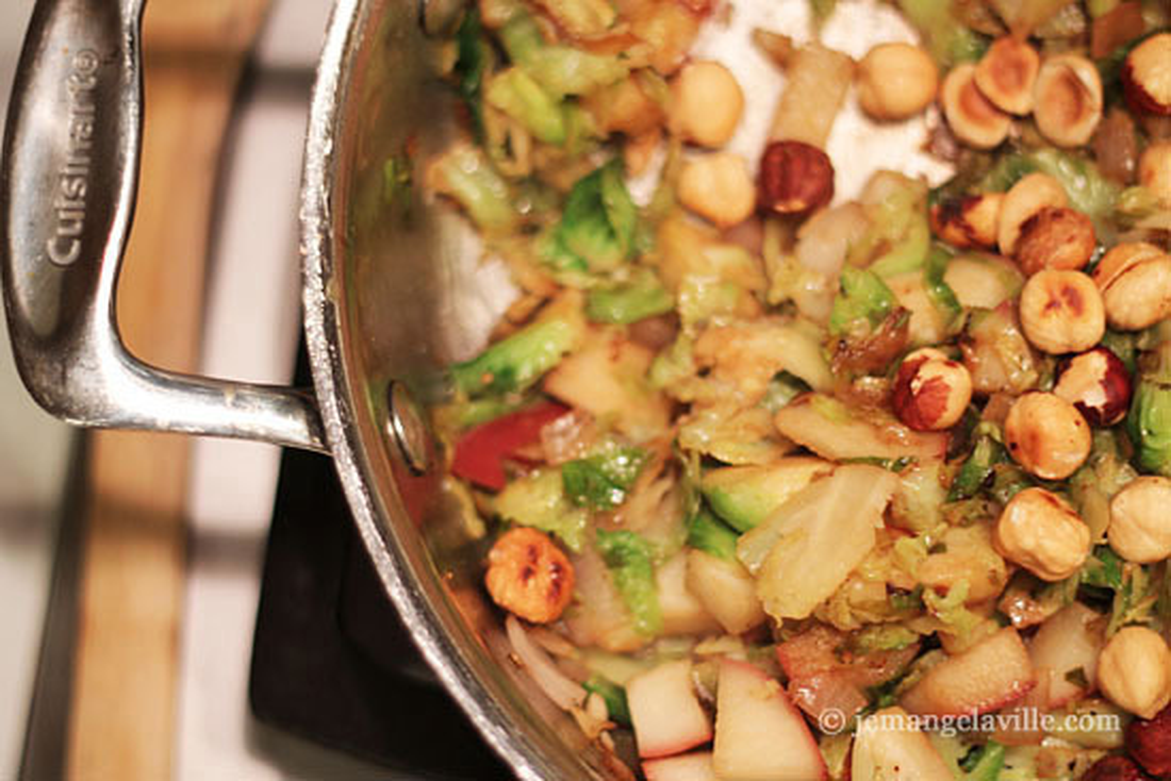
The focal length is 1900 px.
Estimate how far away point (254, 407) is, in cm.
28.2
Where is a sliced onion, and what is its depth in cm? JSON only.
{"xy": [543, 669], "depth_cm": 31.8}
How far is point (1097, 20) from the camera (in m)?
0.347
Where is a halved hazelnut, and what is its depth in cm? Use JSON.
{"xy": [1067, 101], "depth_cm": 34.4}
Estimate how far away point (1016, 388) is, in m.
0.325
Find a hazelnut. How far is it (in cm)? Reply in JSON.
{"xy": [1042, 535], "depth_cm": 30.3}
